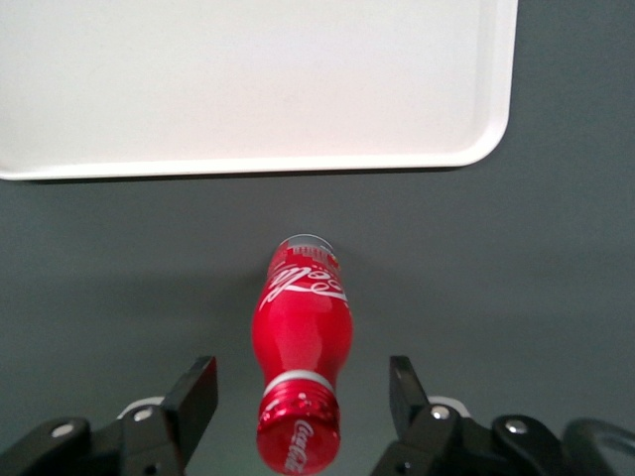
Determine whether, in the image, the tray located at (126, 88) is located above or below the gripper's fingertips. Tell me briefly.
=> The tray located at (126, 88) appears above the gripper's fingertips in the image.
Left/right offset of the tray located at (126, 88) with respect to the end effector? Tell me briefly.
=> 0.124 metres left, roughly.
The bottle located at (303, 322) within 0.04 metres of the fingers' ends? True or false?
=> true
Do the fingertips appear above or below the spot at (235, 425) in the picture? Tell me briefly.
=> In the picture, the fingertips are above the spot at (235, 425).
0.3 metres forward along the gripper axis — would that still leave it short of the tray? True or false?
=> false
